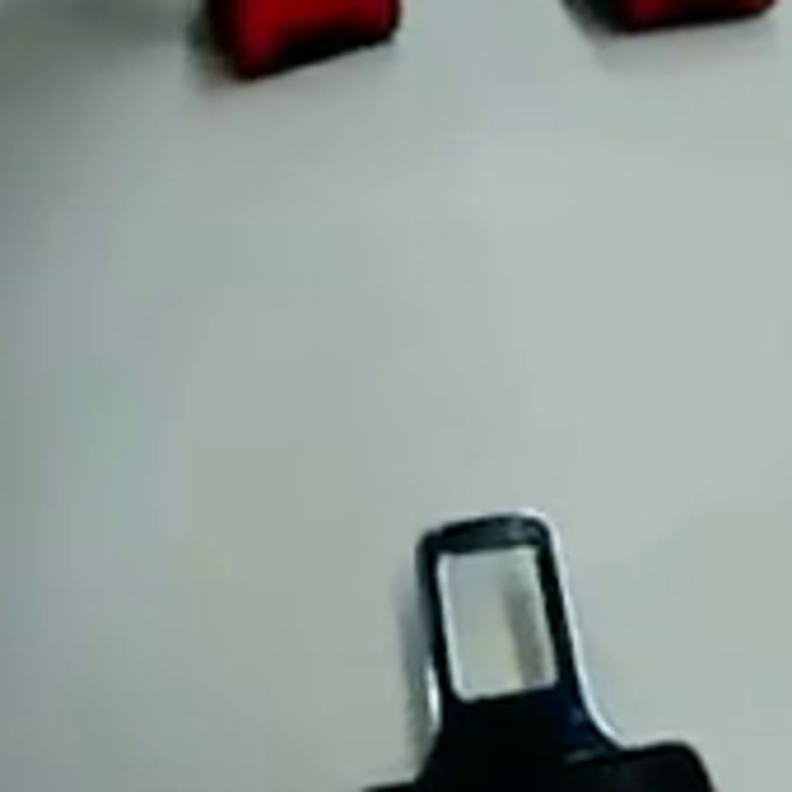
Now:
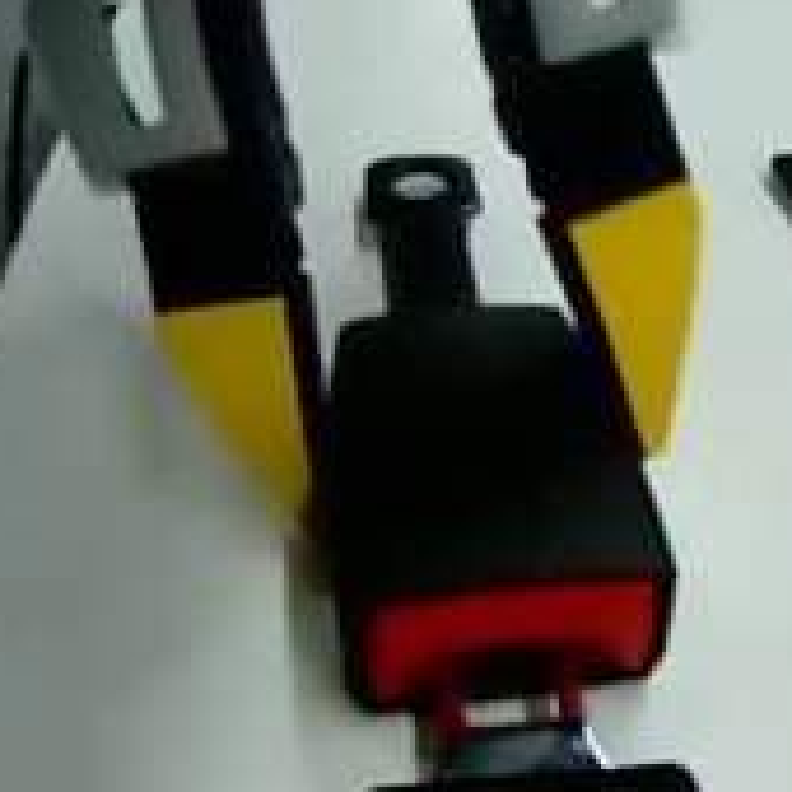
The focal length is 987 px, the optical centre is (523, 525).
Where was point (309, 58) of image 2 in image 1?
out of view
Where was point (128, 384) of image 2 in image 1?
[75, 25]
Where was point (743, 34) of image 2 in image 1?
out of view
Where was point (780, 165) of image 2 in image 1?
out of view
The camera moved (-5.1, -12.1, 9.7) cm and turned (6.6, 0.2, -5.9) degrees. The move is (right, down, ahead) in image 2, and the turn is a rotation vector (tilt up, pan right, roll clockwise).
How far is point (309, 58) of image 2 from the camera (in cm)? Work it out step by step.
In image 1: out of view, so can't triangulate
Depth by eye ≈ 30.7 cm
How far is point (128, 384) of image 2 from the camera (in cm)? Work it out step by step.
In image 1: (75, 25)
Lens distortion: too large to triangulate
Depth by eye ≈ 19.9 cm
